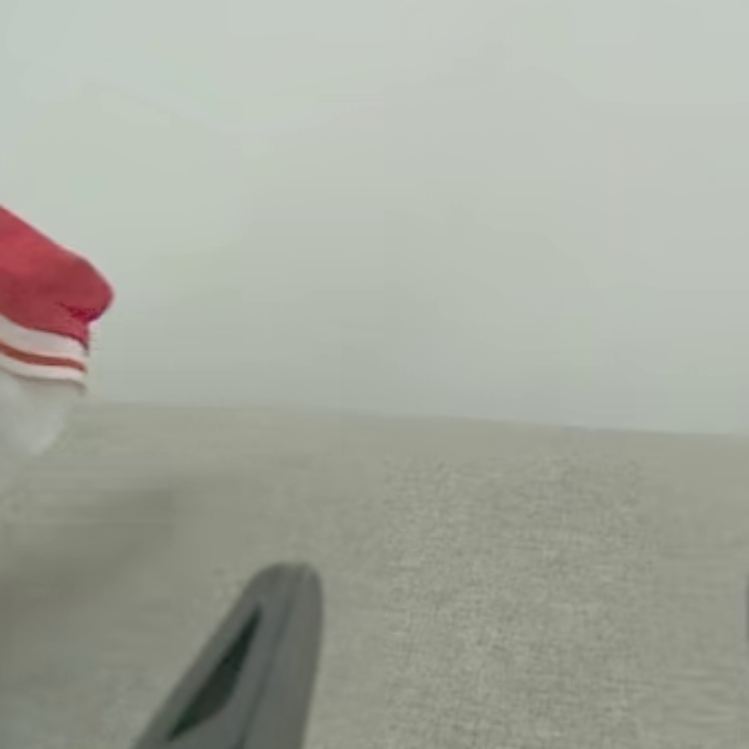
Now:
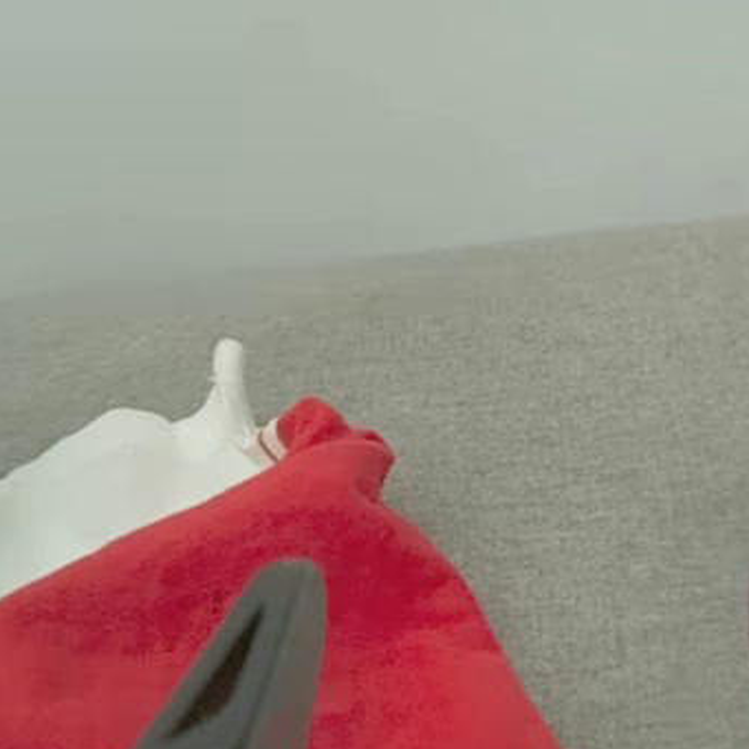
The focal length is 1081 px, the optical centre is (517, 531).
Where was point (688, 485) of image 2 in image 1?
out of view
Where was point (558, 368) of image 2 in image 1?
[735, 565]
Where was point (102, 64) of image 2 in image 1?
[345, 222]
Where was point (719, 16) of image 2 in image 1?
out of view
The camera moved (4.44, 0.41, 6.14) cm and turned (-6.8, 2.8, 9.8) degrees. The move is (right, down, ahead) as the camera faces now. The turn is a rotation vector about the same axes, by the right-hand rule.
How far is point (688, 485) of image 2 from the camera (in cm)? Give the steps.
In image 1: out of view, so can't triangulate
Depth by eye ≈ 27.2 cm
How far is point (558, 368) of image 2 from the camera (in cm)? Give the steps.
In image 1: (735, 565)
Lens distortion: small
Corrected for the turn = (735, 565) rotated by (6.8, -2.8, -9.8) degrees = (673, 404)
Shift in x = 673 - 558 = 115 px
Pixels from centre = 673 - 517 = 156 px
Depth = (focal length * move right - pixels from centre * move ahead) / shift = (1081 * 4.44 - 156 * 6.14) / 115 = (4799.64 - 957.84) / 115 = 3841.8 / 115 = 33.4 cm
